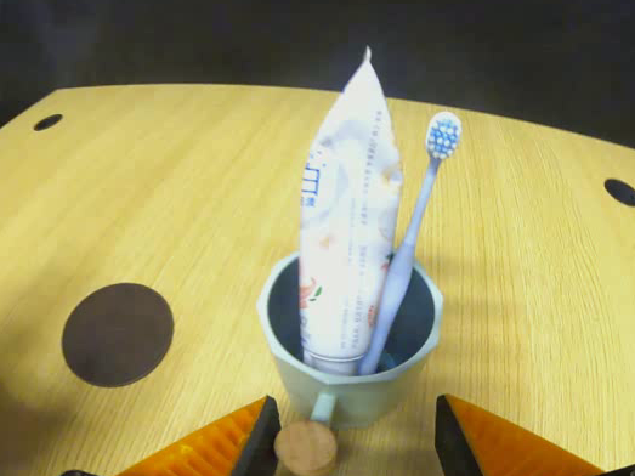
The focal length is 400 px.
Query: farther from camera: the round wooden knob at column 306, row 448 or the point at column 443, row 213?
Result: point at column 443, row 213
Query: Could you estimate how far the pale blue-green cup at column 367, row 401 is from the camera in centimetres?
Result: 14.2
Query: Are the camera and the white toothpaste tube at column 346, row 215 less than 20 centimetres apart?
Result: Yes.
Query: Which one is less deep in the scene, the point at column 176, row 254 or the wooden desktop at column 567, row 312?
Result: wooden desktop at column 567, row 312
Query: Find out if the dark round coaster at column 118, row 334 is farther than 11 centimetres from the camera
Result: Yes.
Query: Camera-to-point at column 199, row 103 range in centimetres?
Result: 46.5
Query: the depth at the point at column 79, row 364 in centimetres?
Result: 21.5
